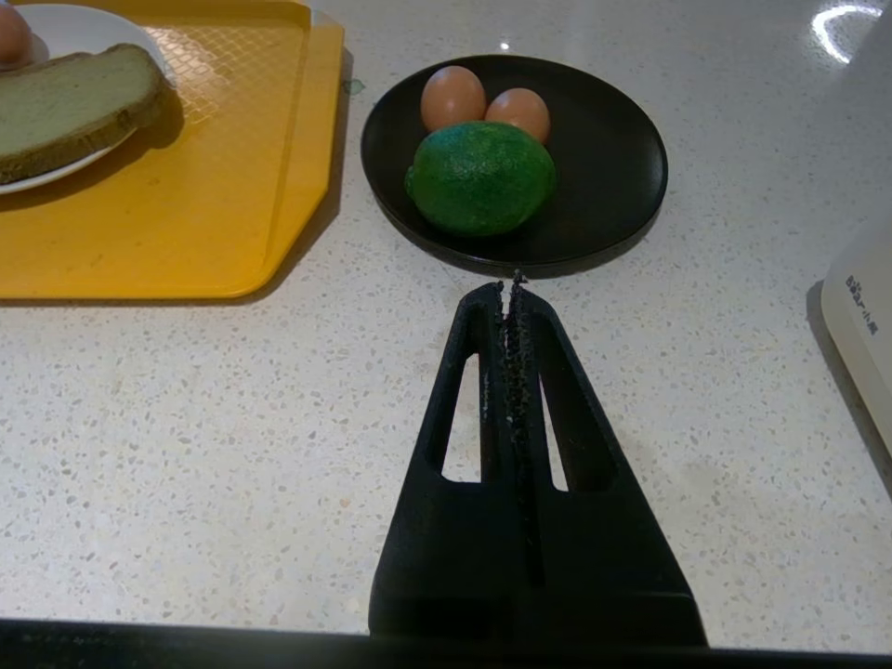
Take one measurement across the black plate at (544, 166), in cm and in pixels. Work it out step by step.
Actual size ≈ 19.8 cm
Endpoints: (361, 154), (666, 175)
Size in the image = √((666 − 361)² + (175 − 154)²) = 306 px
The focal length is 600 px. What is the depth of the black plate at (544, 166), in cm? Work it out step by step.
Distance from the camera = focal length × actual size ÷ size in the image = 600 × 19.8 ÷ 306 = 38.8 cm
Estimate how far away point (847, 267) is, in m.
0.316
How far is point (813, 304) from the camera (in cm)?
36.3
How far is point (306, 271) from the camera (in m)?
0.354
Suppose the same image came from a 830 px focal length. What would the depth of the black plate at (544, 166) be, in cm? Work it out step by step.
Distance from the camera = focal length × actual size ÷ size in the image = 830 × 19.8 ÷ 306 = 53.7 cm
